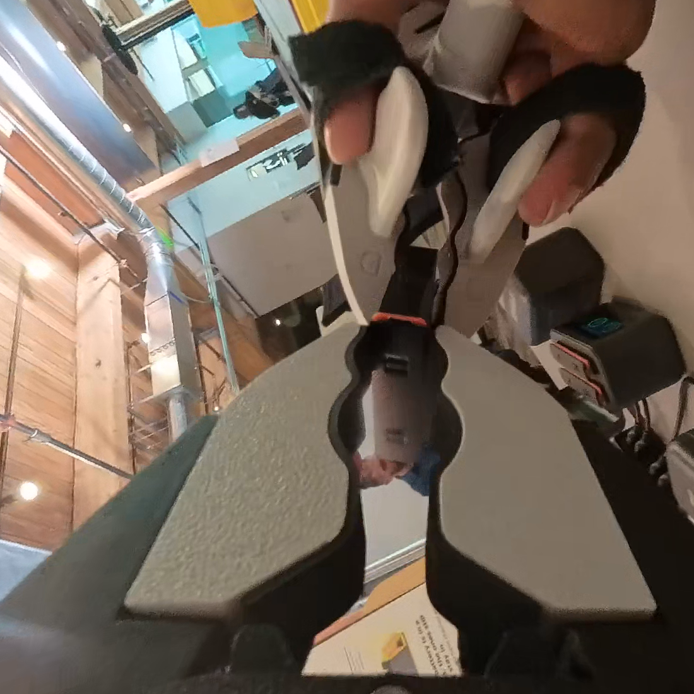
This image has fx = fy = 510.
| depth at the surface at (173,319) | 4.92 metres |
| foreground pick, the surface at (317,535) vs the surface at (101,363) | the surface at (317,535) |
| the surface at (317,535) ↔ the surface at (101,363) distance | 4.97 metres |
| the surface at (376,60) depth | 0.14 metres |
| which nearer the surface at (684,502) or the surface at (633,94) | the surface at (633,94) |
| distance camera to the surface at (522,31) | 0.16 metres |
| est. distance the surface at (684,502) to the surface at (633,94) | 0.19 metres |
